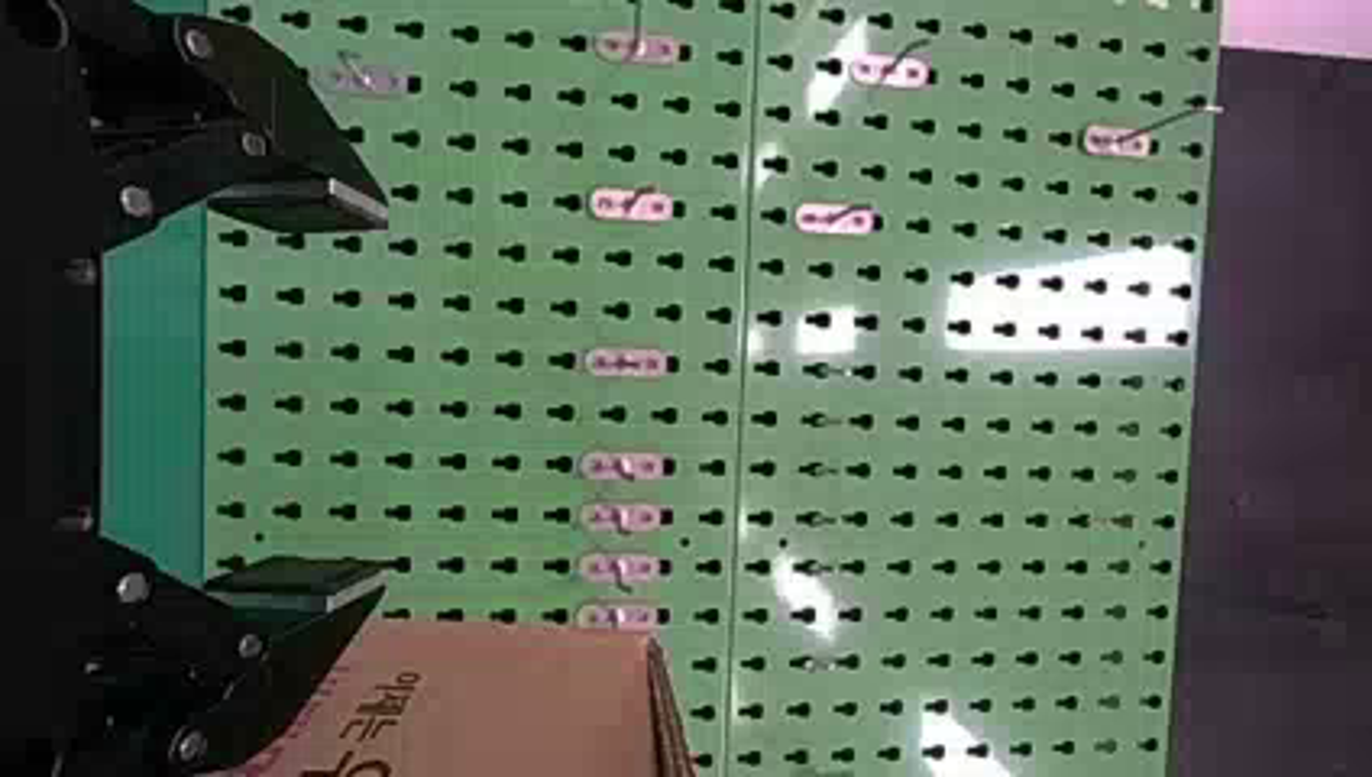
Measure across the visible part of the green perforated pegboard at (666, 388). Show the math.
True size ~ 97.3 cm
Edges: (211, 388), (1189, 388)
Apparent size = 1189 - 211 = 978 px
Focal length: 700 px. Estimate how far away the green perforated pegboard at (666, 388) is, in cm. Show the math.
Distance from the camera = focal length * true size / apparent size = 700 * 97.3 / 978 = 69.6 cm
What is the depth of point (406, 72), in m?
0.628
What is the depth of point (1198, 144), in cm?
71.5
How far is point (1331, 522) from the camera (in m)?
1.146
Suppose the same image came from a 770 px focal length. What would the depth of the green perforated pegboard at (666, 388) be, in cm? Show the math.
Distance from the camera = focal length * true size / apparent size = 770 * 97.3 / 978 = 76.6 cm
